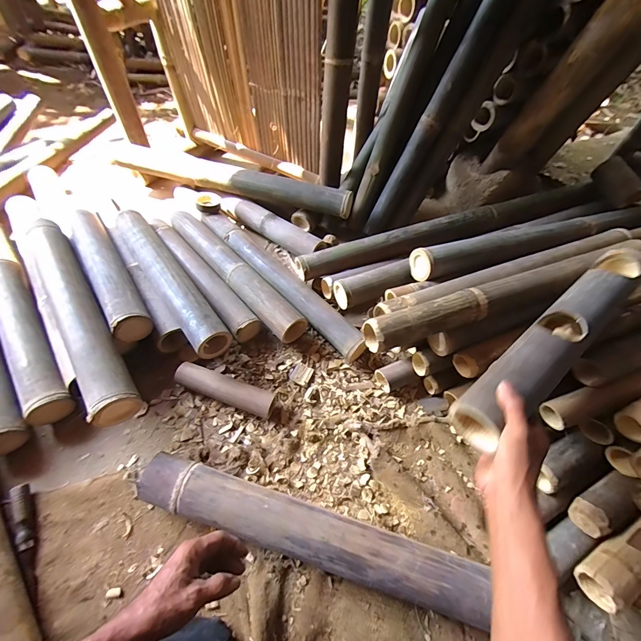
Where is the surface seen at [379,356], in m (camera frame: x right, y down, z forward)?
(0.146, 0.087, 0.767)

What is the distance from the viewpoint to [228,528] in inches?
19.65

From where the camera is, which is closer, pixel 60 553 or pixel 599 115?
pixel 60 553

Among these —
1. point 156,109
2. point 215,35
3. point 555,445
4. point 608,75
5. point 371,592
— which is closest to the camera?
point 371,592

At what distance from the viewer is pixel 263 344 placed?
767 millimetres

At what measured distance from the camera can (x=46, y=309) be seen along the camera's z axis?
691 mm

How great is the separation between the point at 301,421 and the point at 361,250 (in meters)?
0.476

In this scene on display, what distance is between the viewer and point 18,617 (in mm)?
442

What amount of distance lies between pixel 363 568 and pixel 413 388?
14.22 inches

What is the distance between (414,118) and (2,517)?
4.010 feet

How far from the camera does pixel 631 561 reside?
45.8 centimetres

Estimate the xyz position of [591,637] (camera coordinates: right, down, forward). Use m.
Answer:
(0.416, 0.486, 0.480)

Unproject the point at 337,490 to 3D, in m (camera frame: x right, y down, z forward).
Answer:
(0.033, 0.323, 0.593)

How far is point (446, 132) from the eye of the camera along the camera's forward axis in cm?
83.5

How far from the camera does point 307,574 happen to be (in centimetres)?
52.2

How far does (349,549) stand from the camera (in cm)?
47.7

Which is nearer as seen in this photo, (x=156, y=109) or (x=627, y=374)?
(x=627, y=374)

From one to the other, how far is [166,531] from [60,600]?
0.534 ft

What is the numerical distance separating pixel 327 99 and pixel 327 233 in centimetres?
34.1

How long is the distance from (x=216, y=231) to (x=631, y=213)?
1206 mm

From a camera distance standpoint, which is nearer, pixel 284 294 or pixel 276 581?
pixel 276 581

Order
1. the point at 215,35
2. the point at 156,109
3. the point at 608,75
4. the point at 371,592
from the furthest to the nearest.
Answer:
the point at 156,109
the point at 215,35
the point at 608,75
the point at 371,592

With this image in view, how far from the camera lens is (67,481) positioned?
580 mm
